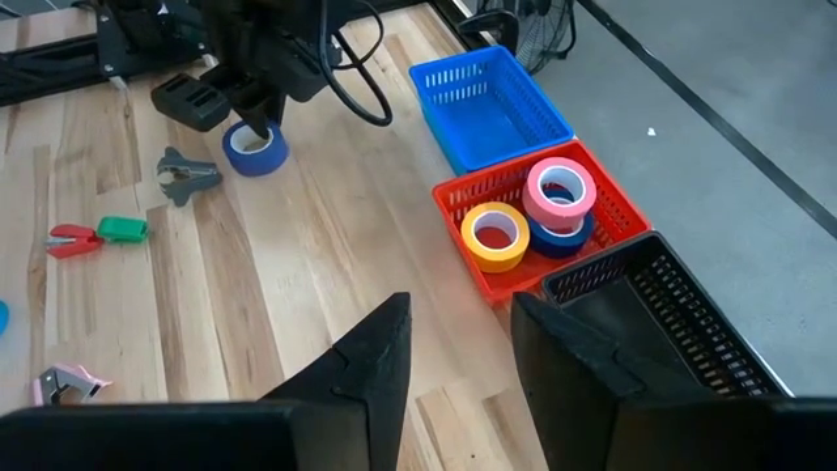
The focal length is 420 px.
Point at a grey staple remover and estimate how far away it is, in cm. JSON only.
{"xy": [187, 173], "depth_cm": 42.6}
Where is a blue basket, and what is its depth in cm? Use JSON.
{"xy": [484, 92], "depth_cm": 50.1}
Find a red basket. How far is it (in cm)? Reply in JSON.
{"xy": [458, 196], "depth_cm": 38.1}
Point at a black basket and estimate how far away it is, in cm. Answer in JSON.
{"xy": [680, 314], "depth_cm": 33.5}
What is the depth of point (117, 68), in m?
0.496
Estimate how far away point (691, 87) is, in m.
1.834
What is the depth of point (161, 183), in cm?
40.7
